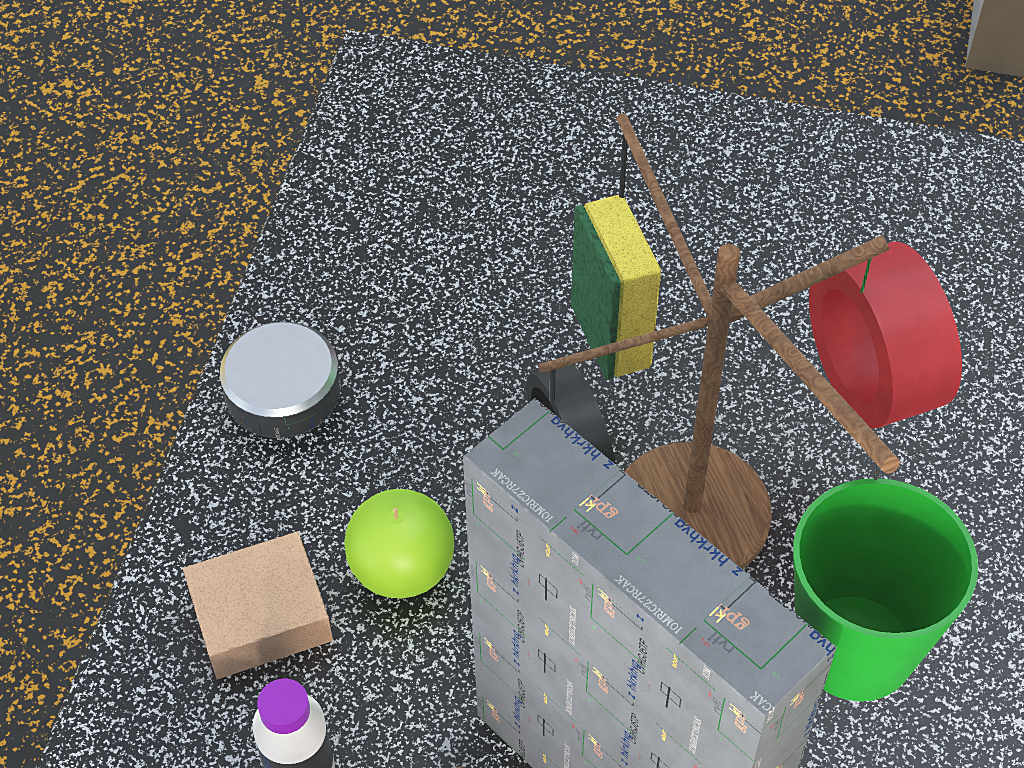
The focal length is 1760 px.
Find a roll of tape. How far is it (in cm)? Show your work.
Pixel: (897, 332)
Edge pixels: (861, 263), (913, 415)
Size in pixels = √((913 - 861)² + (415 - 263)²) = 161 px
Physical size ≈ 10.1 cm
Depth = focal length · physical size / size in pixels = 1760 · 10.1 / 161 = 110.4 cm
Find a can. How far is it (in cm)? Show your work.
Pixel: (280, 379)
Edge pixels: (223, 391), (338, 368)
Size in pixels = √((338 - 223)² + (391 - 368)²) = 117 px
Physical size ≈ 8.3 cm
Depth = focal length · physical size / size in pixels = 1760 · 8.3 / 117 = 124.9 cm
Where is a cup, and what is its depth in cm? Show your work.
Pixel: (880, 580)
Edge pixels: (883, 479), (889, 694)
Size in pixels = √((889 - 883)² + (694 - 479)²) = 215 px
Physical size ≈ 11.4 cm
Depth = focal length · physical size / size in pixels = 1760 · 11.4 / 215 = 93.3 cm
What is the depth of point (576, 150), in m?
1.43
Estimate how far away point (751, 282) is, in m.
1.35
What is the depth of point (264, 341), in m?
1.28
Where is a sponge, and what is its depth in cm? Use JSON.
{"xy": [614, 283], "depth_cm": 112.8}
